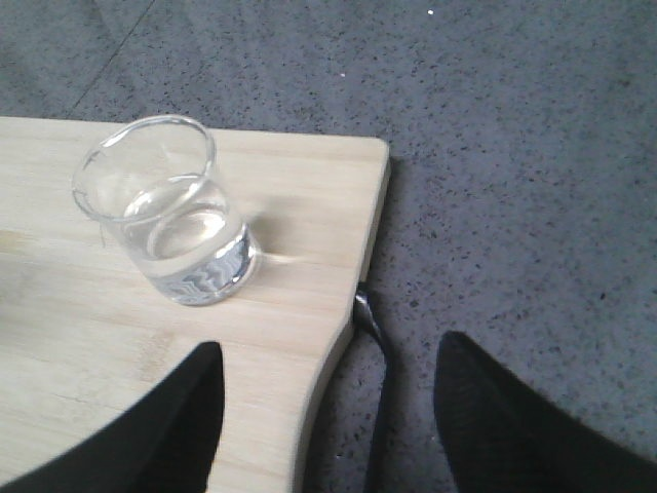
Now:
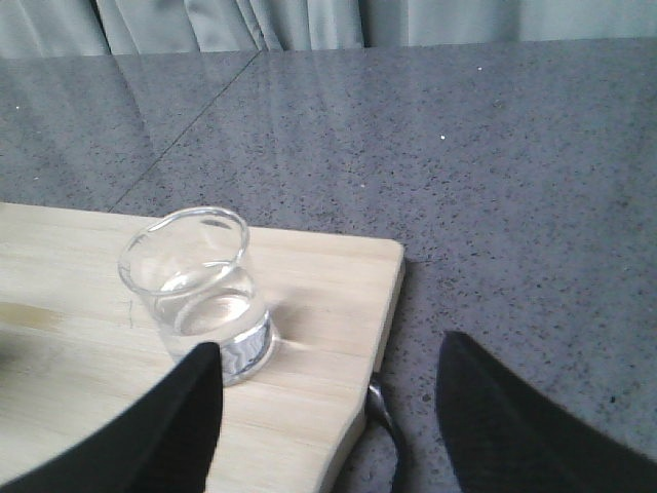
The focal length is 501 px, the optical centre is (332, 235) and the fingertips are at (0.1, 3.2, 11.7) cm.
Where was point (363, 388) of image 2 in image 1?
[350, 300]
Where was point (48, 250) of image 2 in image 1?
[5, 165]
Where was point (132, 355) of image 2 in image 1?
[108, 277]
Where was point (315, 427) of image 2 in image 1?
[302, 342]
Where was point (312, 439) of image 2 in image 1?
[299, 353]
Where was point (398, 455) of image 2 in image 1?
[387, 362]
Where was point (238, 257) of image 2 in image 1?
[207, 170]
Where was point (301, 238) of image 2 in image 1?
[278, 141]
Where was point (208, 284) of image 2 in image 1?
[176, 204]
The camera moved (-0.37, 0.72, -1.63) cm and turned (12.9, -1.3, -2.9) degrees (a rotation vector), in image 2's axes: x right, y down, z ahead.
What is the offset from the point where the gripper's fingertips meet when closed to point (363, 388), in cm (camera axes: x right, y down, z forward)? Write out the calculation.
Match in image 1: (350, 300)
Lens distortion: small
Corrected for the turn = (350, 300) rotated by (-12.9, 1.3, 2.9) degrees = (356, 422)
Shift in y = 422 − 388 = 34 px
Pixels from centre = 422 − 235 = 187 px
Depth = (focal length × move down − pixels from centre × move ahead) / shift = (501 × 0.72 − 187 × (-1.63)) / 34 = (360.72 − (-304.81)) / 34 = 665.53 / 34 = 19.6 cm
Right of the camera = (x − centre x) × depth / focal length = (363 − 332) × 19.6 / 501 = 1.2 cm
Down from the camera = (y − centre y) × depth / focal length = (388 − 235) × 19.6 / 501 = 6.0 cm
Offset = (right, down, depth) − fingertips = (1.2, 6.0, 19.6) − (0.1, 3.2, 11.7) = (1.1, 2.8, 7.9) cm
Between the fingers? no
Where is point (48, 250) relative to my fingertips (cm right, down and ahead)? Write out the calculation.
Match in image 1: (5, 165)
Lens distortion: small
Corrected for the turn = (5, 165) rotated by (-12.9, 1.3, 2.9) degrees = (25, 263)
Shift in x = 25 − 48 = -23 px
Pixels from centre = 25 − 332 = -307 px
Depth = (focal length × move right − pixels from centre × move ahead) / shift = (501 × (-0.37) − (-307) × (-1.63)) / (-23) = (-185.37 − 500.41) / (-23) = -685.78 / (-23) = 29.8 cm
Right of the camera ≈ -16.7 cm
Down from the camera ≈ 0.8 cm
Offset = (right, down, depth) − fingertips = (-16.7, 0.8, 29.8) − (0.1, 3.2, 11.7) = (-16.8, -2.4, 18.1) cm
Between the fingers? no
